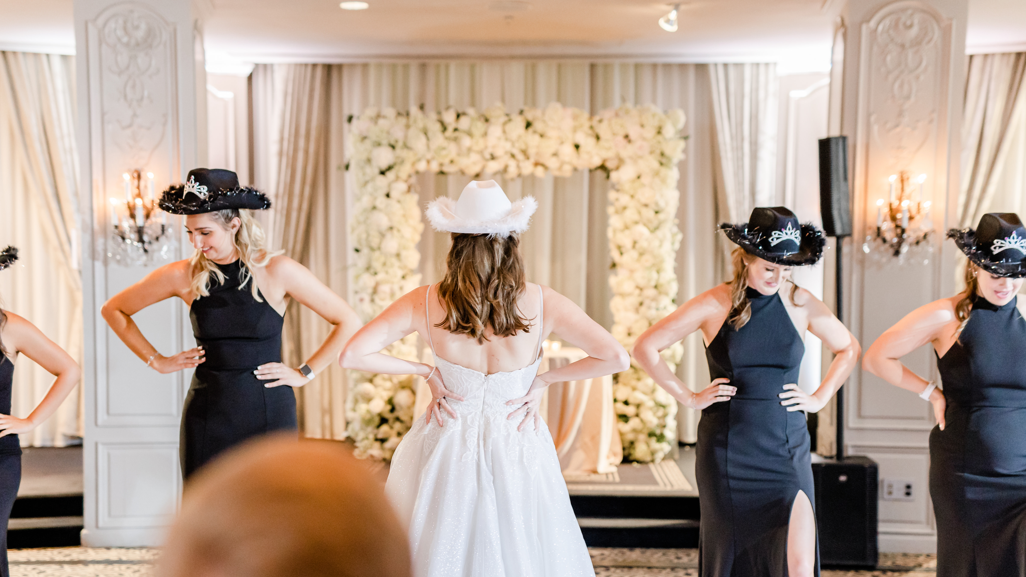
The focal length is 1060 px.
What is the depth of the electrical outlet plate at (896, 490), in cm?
625.4
